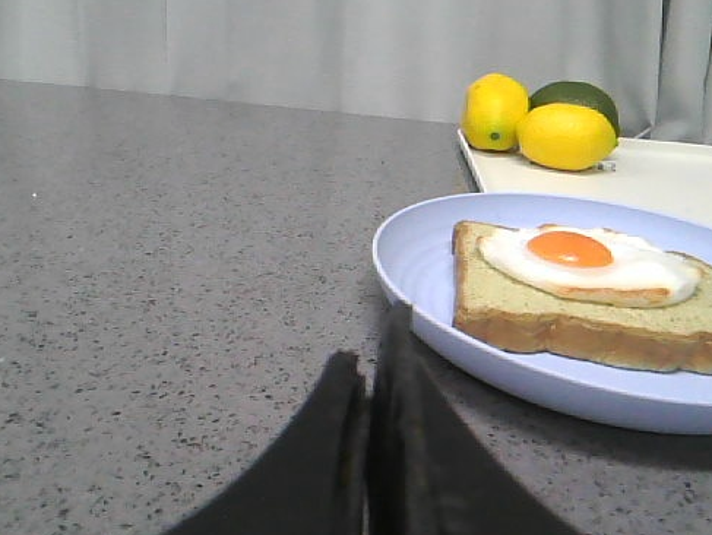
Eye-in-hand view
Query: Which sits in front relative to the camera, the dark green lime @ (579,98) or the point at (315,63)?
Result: the dark green lime @ (579,98)
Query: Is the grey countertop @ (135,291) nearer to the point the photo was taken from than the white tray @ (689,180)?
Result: yes
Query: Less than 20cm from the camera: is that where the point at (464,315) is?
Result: no
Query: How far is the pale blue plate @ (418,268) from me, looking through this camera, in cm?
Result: 37.5cm
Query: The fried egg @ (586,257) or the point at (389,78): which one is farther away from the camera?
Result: the point at (389,78)
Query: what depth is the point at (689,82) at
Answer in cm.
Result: 74.8cm
